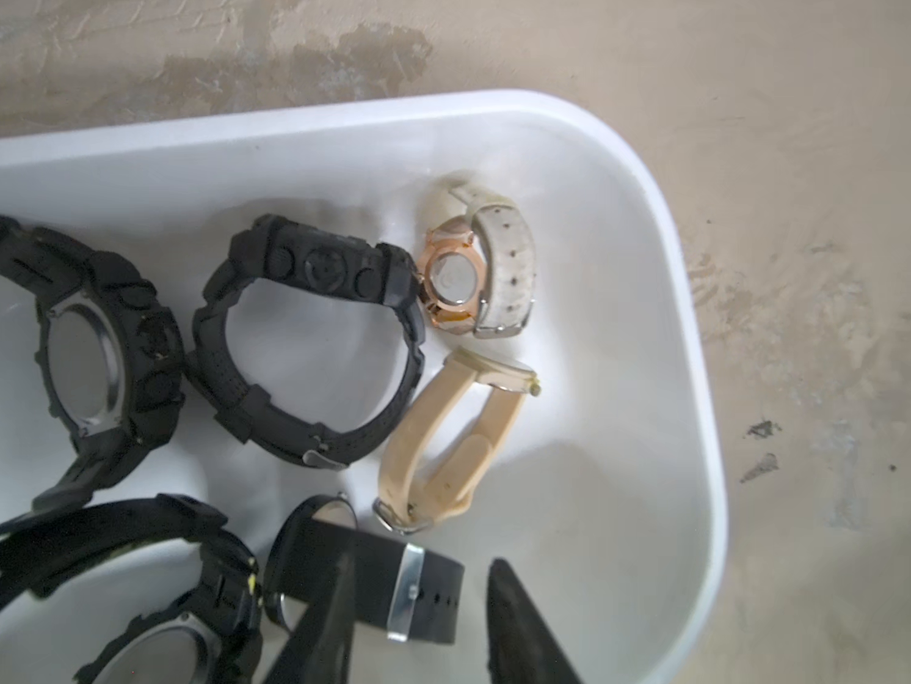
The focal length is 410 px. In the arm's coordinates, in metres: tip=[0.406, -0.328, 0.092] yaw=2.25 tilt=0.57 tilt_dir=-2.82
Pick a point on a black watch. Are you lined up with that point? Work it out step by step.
Black watch: pixel (285, 252)
Going straight down, the gripper lands at: (390, 506)
Error right in the picture ≈ -0.034 m
Error up in the picture ≈ 0.075 m
Picture right, in the arm's axes = (cos(yaw), sin(yaw)) = (cos(2.25), sin(2.25)) = (-0.628, 0.778)
Picture up, in the arm's axes = (-sin(yaw), cos(yaw)) = (-0.778, -0.628)
Move = error right × picture right + error up × picture up = -0.034 × (-0.628, 0.778) + 0.075 × (-0.778, -0.628) = (-0.037, -0.074) m
New position = tip + move = (0.406, -0.328) + (-0.037, -0.074) = (0.369, -0.402) m
Distance to move = √((-0.037)² + (-0.074)²) = 0.083 m
Lined up (within 0.02 m)? 0.083 ≥ 0.02, so no
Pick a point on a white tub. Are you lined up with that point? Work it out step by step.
White tub: pixel (598, 499)
Going straight down, the gripper lands at: (390, 506)
Error right in the picture ≈ 0.081 m
Error up in the picture ≈ -0.001 m
Picture right, in the arm's axes = (cos(yaw), sin(yaw)) = (cos(2.25), sin(2.25)) = (-0.628, 0.778)
Picture up, in the arm's axes = (-sin(yaw), cos(yaw)) = (-0.778, -0.628)
Move = error right × picture right + error up × picture up = 0.081 × (-0.628, 0.778) + (-0.001) × (-0.778, -0.628) = (-0.050, 0.064) m
New position = tip + move = (0.406, -0.328) + (-0.050, 0.064) = (0.356, -0.264) m
Distance to move = √((-0.050)² + 0.064²) = 0.081 m
Lined up (within 0.02 m)? 0.081 ≥ 0.02, so no
